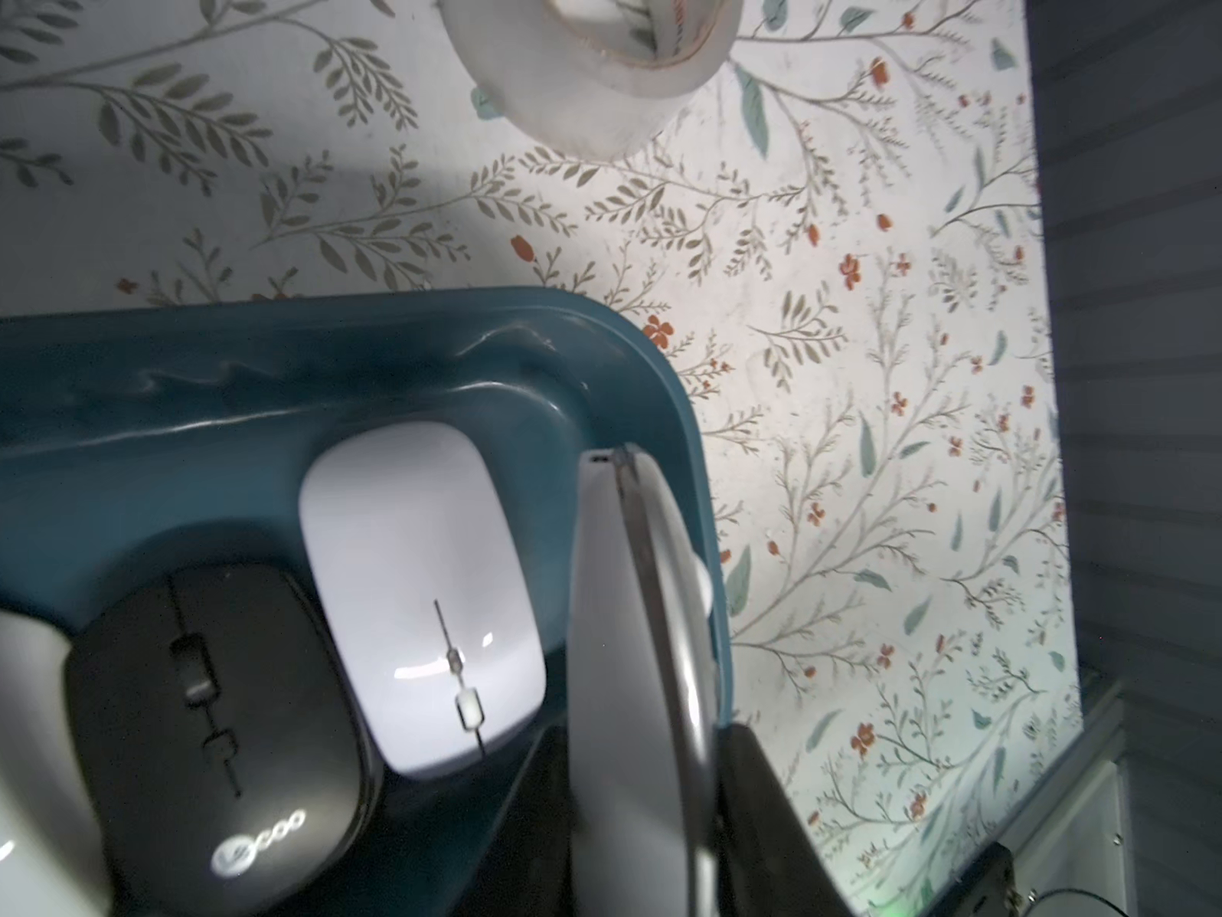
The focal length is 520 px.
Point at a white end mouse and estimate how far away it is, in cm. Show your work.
Location: (407, 538)
Edges: (369, 431), (480, 757)
Size in pixels = sqrt((480 - 369)**2 + (757 - 431)**2) = 344 px
Actual size ~ 10.7 cm
Depth = focal length * actual size / size in pixels = 520 * 10.7 / 344 = 16.2 cm
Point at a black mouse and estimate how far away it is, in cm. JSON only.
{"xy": [229, 761], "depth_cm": 13.3}
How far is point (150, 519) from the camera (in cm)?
14.3
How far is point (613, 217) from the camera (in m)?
0.211
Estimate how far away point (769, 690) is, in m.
0.264
